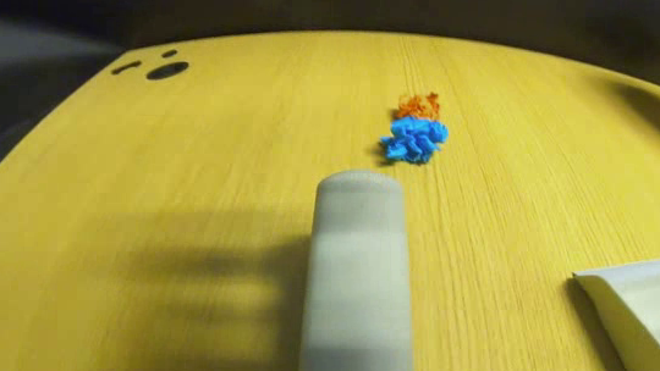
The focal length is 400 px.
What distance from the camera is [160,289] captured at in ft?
0.626

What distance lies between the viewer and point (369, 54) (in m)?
0.450

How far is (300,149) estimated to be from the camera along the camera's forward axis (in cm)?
28.7

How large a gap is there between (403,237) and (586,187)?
19.7 cm

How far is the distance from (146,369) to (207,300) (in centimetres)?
5.1

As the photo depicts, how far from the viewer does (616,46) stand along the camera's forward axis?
0.467 m

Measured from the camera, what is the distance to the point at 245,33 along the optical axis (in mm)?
547

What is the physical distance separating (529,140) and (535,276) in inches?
6.50

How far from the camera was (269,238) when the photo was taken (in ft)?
0.715

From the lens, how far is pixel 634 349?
0.435ft

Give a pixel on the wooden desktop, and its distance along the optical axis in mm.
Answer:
[82, 310], 179 mm

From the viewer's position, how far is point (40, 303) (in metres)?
0.183

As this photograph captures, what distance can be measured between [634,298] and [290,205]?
21.5 cm

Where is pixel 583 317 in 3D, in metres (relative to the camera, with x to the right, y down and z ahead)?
(0.136, 0.073, 0.165)

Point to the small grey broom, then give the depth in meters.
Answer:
[352, 336], 0.117 meters

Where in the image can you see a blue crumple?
(413, 139)

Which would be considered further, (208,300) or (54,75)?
(54,75)

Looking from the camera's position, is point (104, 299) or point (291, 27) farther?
point (291, 27)

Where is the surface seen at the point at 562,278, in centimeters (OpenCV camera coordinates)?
(13.2, 5.4, 18.7)

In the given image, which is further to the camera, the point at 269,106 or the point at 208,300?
the point at 269,106
